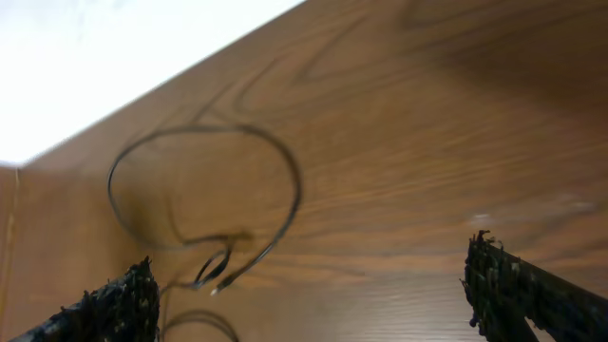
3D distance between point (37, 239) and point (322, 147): 76.1 cm
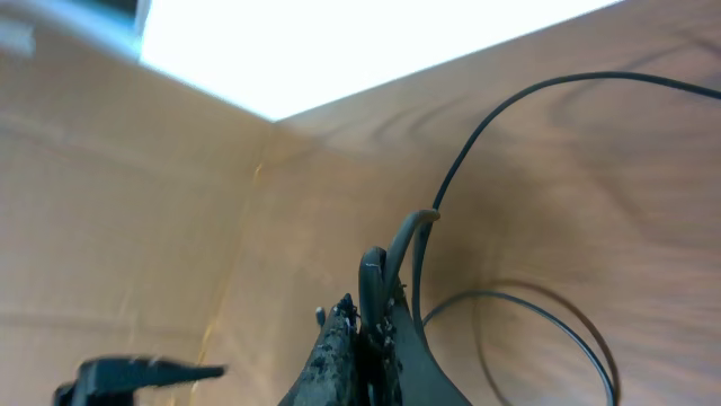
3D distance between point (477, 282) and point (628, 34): 26.1 cm
